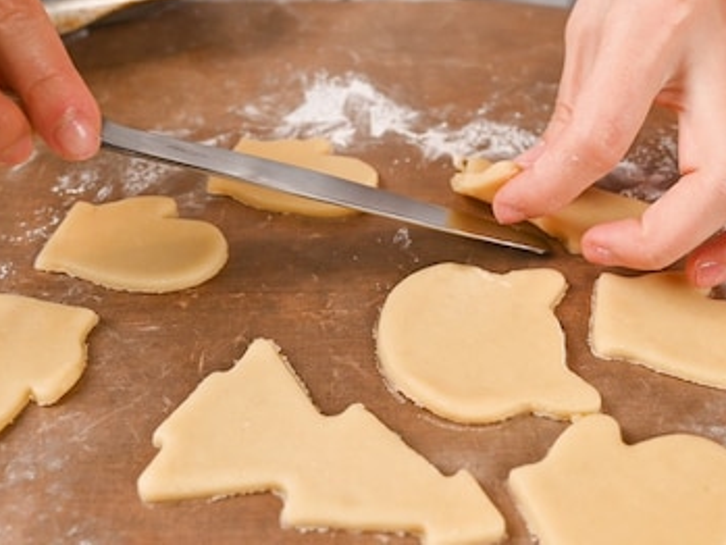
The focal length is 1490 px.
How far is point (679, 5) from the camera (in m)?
0.420
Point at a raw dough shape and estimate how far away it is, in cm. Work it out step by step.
Position in the image: (481, 344)
Edges: (381, 315), (600, 396)
Size in pixels = sqrt((600 - 381)**2 + (396 - 315)**2) = 233 px
Actual size ~ 6.4 cm
Depth = focal length * actual size / size in pixels = 1490 * 6.4 / 233 = 40.9 cm
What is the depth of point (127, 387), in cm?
39.5
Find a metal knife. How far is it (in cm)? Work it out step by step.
Position in the image: (317, 188)
Edges: (100, 134), (546, 246)
Size in pixels = sqrt((546 - 100)**2 + (246 - 134)**2) = 460 px
Actual size ~ 13.4 cm
Depth = focal length * actual size / size in pixels = 1490 * 13.4 / 460 = 43.4 cm
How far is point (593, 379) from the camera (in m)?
0.406
